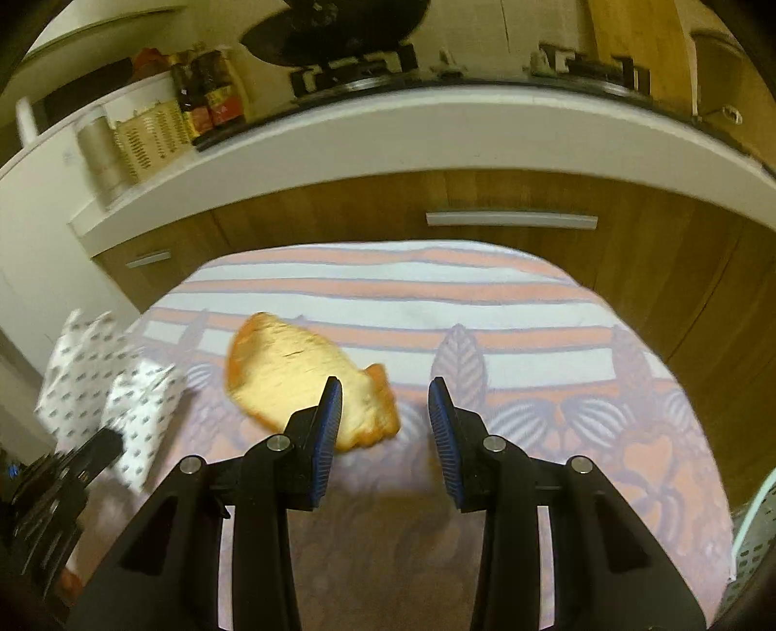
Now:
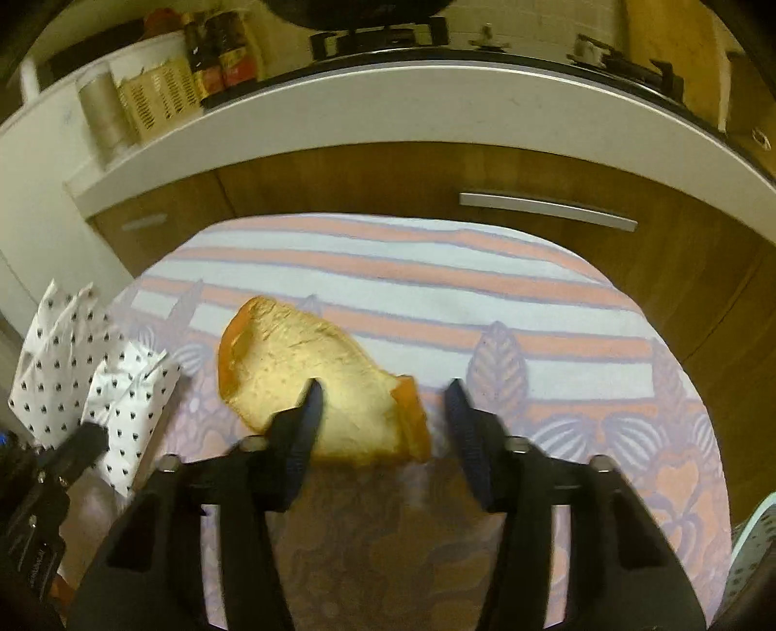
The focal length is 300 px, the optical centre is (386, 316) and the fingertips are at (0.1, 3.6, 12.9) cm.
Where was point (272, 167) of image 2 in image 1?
[262, 206]
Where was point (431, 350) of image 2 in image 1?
[400, 352]
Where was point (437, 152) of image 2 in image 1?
[405, 180]
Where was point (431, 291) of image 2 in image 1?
[402, 303]
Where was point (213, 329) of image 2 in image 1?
[219, 350]
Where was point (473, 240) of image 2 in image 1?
[438, 256]
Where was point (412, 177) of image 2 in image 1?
[384, 205]
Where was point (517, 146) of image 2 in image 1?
[477, 167]
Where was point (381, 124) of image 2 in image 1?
[353, 160]
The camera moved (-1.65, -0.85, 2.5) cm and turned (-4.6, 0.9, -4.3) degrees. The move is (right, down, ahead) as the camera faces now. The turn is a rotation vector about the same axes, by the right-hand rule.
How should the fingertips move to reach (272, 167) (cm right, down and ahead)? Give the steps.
Match in image 1: (262, 206)
Lens distortion: too large to triangulate
Estimated depth ~ 21.6 cm
Right of the camera ~ -9.6 cm
Down from the camera ~ -12.5 cm
Offset = (right, down, depth) - fingertips = (-9.6, -12.5, 21.6) - (0.1, 3.6, 12.9) = (-9.7, -16.1, 8.7) cm
If I closed now, would that point be between the fingertips? no
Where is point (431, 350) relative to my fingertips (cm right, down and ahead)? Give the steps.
Match in image 1: (400, 352)
Lens distortion: small
Without the rotation = (400, 352) rotated by (4.6, -0.9, 4.3) degrees = (393, 329)
Parallax in x = 393 - 431 = -38 px
Pixels from centre = 393 - 386 = 7 px
Depth = (focal length * move right - pixels from centre * move ahead) / parallax = (300 * (-1.65) - 7 * 2.5) / (-38) = (-495 - 17.5) / (-38) = -512.5 / (-38) = 13.5 cm
Right of the camera = (x - centre x) * depth / focal length = (431 - 386) * 13.5 / 300 = 2.0 cm
Down from the camera = (y - centre y) * depth / focal length = (350 - 316) * 13.5 / 300 = 1.5 cm
Offset = (right, down, depth) - fingertips = (2.0, 1.5, 13.5) - (0.1, 3.6, 12.9) = (1.9, -2.1, 0.6) cm
If I closed now, would that point be between the fingertips? no
